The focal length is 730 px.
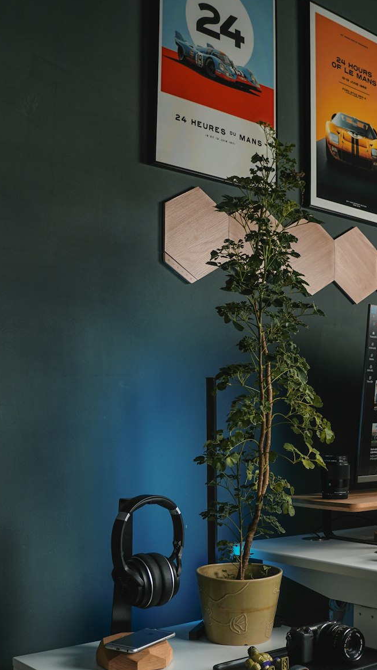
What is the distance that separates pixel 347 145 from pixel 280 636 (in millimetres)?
1696

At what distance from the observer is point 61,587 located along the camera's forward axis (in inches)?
68.4

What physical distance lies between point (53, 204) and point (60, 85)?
0.98ft

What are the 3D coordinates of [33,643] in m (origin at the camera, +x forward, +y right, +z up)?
(1.68, -0.36, -0.72)

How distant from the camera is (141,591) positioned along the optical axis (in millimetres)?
1463

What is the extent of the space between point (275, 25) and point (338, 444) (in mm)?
1365

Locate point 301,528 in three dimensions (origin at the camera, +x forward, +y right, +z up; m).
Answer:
(2.30, 0.36, -0.62)

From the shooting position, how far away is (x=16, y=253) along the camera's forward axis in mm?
1760

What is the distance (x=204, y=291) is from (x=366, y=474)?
0.72 m

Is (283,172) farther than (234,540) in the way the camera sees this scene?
No

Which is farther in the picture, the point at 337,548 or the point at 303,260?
the point at 303,260

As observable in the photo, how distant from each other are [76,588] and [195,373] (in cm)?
66

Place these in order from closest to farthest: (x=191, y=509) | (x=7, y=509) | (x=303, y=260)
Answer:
(x=7, y=509) → (x=191, y=509) → (x=303, y=260)

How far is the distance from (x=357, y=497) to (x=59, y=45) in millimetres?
1426

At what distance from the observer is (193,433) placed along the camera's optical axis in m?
2.03

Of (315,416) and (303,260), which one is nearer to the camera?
(315,416)

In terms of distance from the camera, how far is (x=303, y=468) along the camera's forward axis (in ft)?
7.64

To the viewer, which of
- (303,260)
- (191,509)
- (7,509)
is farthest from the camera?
(303,260)

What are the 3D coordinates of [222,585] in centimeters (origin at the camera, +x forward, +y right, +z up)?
(156, 7, -55)

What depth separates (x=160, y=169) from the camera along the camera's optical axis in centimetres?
205

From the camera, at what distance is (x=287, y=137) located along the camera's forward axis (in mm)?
2427

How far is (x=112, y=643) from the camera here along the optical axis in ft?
4.73

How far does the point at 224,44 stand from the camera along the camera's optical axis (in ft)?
7.37
